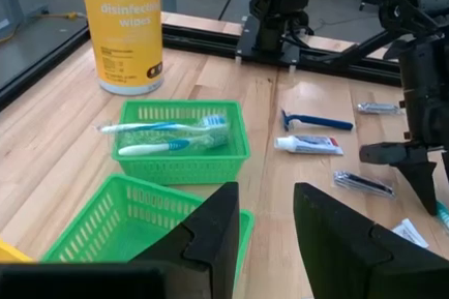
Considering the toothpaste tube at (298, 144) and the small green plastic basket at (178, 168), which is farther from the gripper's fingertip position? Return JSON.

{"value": "toothpaste tube"}

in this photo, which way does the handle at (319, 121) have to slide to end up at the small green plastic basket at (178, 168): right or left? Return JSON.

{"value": "left"}

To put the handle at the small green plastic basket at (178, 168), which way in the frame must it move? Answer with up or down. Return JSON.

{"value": "down"}

